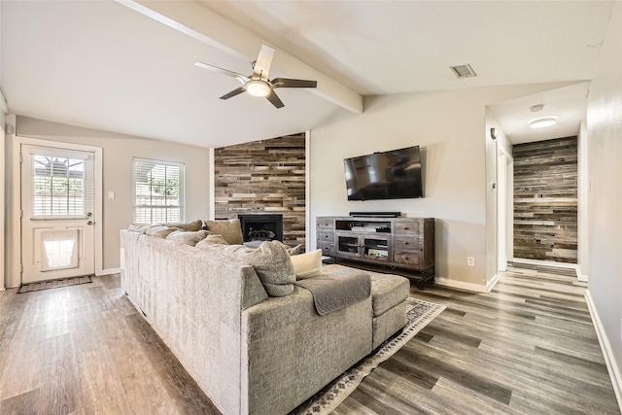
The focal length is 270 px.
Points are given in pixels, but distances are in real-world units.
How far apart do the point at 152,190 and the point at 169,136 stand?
1.06 meters

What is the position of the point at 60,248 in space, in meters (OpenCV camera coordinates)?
(-3.84, 0.63, 4.10)

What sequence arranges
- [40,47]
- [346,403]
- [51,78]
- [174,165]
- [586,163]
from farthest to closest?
1. [174,165]
2. [586,163]
3. [51,78]
4. [40,47]
5. [346,403]

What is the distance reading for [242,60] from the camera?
303 cm

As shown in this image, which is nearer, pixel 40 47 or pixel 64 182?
pixel 40 47

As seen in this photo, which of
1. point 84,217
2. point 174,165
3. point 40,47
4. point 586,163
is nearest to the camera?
point 40,47

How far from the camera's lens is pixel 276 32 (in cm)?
261

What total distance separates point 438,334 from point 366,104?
3.57 meters

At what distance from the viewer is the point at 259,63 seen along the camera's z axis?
7.81 ft

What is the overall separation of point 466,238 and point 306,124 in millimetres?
3335

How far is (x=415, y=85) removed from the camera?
141 inches

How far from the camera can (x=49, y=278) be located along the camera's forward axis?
4.01m

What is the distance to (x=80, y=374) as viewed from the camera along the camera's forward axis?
176 cm

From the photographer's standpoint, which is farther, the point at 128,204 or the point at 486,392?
the point at 128,204

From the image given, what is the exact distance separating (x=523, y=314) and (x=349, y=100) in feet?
11.3

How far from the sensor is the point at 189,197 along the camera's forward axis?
5500mm

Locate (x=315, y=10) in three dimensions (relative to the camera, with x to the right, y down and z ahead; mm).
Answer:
(36, -1644, 2225)

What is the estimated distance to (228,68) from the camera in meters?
3.17

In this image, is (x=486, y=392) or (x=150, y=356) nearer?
(x=486, y=392)

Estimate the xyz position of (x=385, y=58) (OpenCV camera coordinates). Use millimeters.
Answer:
(813, -1626, 2920)

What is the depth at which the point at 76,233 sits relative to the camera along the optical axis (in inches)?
166

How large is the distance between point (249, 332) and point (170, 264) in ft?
3.60

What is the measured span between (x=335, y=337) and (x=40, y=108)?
4.76 m
